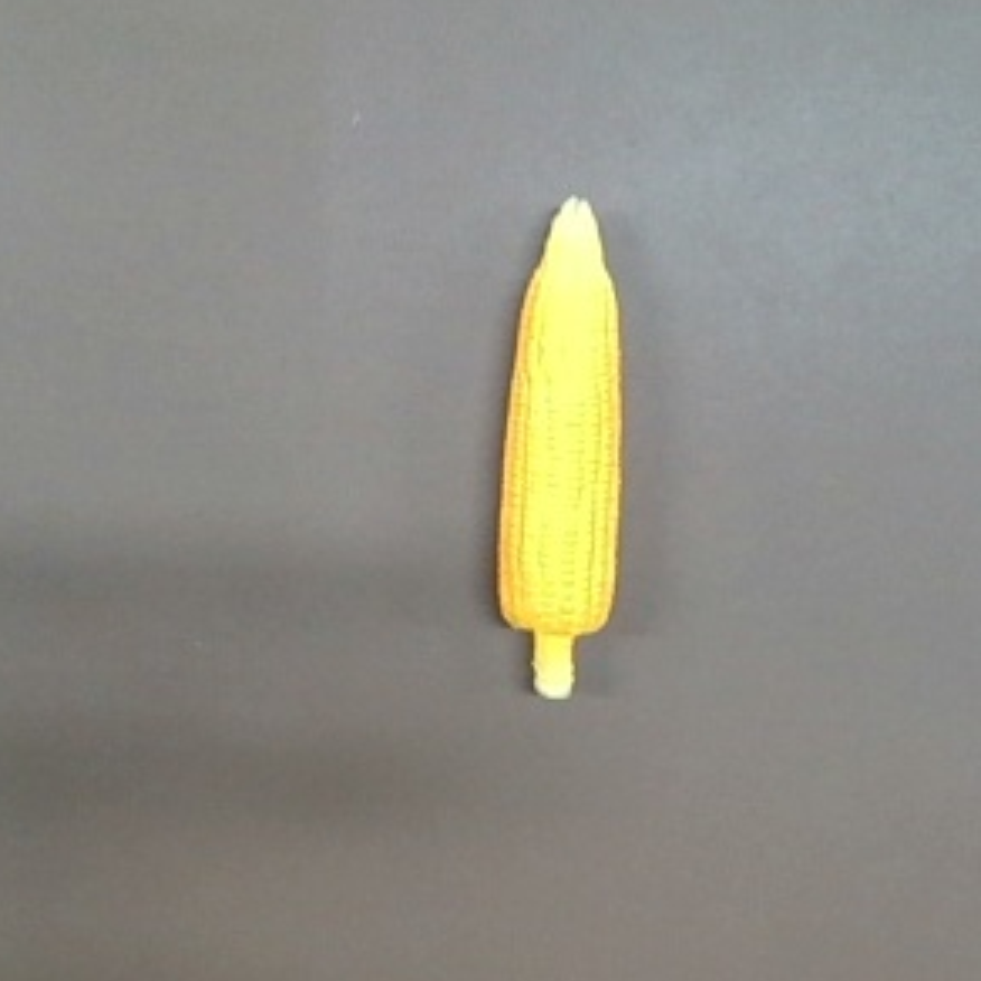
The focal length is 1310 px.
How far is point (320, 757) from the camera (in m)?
0.607
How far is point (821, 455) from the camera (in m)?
0.569
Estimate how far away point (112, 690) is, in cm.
60.4
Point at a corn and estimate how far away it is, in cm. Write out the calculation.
Position in the image: (562, 398)
Edge pixels: (550, 697), (574, 200)
Span in pixels = √((574 − 550)² + (697 − 200)²) = 498 px
Physical span ≈ 21.0 cm
Depth = focal length × physical span ÷ span in pixels = 1310 × 21.0 ÷ 498 = 55.2 cm
